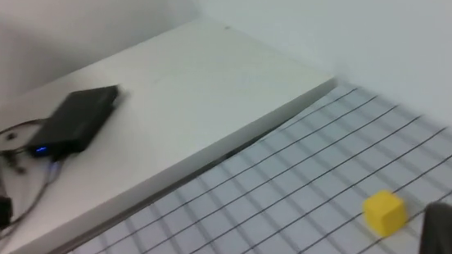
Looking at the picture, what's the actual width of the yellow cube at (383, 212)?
5.3 centimeters

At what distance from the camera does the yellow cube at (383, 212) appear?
58.8 centimeters

